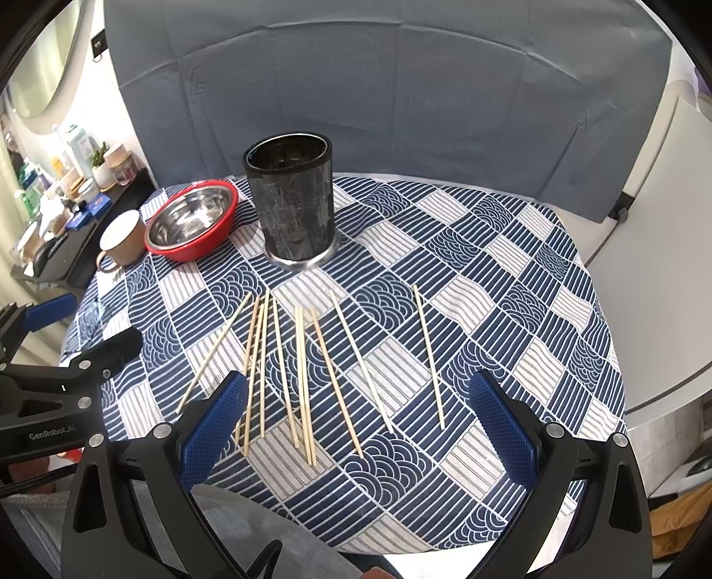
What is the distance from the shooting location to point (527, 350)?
312mm

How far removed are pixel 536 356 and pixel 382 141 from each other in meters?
0.44

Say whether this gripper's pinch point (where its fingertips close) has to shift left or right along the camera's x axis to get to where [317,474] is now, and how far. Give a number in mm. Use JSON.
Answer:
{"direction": "left", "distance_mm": 40}

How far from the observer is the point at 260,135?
437 millimetres

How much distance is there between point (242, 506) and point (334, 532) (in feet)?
0.32

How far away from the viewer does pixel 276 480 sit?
233mm

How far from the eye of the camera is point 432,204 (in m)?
0.47

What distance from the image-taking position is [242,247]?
40.2 centimetres

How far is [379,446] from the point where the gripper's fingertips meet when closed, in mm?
177

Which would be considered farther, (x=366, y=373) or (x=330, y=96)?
(x=330, y=96)

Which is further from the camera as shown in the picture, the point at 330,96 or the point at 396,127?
the point at 396,127

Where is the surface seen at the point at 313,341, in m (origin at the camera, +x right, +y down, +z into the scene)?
(-0.049, 0.052, 0.325)

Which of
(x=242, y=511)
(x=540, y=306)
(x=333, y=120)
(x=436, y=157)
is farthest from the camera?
(x=436, y=157)

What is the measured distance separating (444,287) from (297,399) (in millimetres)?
243

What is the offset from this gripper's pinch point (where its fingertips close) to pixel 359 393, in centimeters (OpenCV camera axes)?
(0.4, 6.9, 16.2)

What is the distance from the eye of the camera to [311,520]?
0.21 m

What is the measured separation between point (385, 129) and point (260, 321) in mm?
385

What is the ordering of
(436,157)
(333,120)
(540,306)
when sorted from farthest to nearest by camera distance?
1. (436,157)
2. (333,120)
3. (540,306)

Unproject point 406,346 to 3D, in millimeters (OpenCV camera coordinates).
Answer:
(62, 58, 321)

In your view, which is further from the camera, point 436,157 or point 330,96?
point 436,157

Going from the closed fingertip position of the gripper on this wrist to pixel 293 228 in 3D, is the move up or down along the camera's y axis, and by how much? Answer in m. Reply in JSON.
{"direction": "up", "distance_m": 0.121}

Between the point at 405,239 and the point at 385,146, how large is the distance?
0.643 ft

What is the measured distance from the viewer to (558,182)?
17.12 inches

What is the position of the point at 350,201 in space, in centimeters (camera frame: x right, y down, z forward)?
(-0.7, -17.3, 46.9)

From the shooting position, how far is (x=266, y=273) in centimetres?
37.7

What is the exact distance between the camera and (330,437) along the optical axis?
0.26 meters

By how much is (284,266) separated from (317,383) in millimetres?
173
